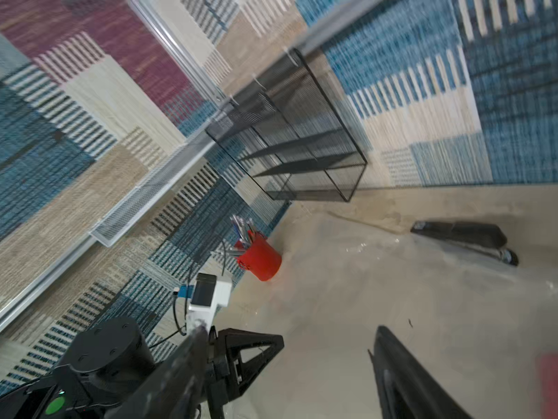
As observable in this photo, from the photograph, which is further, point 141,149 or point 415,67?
point 141,149

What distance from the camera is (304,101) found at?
0.558 meters

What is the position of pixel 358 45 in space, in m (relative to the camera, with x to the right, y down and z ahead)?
(0.147, -0.279, 0.417)

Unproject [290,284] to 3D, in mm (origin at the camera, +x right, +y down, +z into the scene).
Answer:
(33, 183, 618)

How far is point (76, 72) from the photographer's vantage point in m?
0.601

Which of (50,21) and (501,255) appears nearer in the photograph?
(501,255)

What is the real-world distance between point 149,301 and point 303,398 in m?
0.525

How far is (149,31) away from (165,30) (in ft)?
0.160

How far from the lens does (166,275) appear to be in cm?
74.0

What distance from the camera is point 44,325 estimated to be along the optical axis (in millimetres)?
594

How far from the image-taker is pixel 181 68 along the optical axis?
73.6cm

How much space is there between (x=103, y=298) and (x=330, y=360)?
0.611 m

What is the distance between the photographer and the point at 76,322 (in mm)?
629

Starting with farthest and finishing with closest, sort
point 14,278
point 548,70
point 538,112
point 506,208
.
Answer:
point 14,278 → point 506,208 → point 538,112 → point 548,70

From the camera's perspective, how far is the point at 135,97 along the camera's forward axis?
67.3 centimetres

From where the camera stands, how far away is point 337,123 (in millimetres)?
550

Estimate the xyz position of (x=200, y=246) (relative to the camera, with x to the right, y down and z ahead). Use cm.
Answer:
(-25.7, 11.3, 78.9)

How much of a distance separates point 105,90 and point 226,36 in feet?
1.133

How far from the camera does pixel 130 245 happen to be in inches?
26.95

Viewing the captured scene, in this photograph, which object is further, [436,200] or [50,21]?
[50,21]

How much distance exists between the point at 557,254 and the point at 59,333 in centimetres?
100.4

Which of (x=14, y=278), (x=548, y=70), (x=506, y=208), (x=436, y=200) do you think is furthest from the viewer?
(x=14, y=278)

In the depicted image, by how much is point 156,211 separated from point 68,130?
0.266 metres
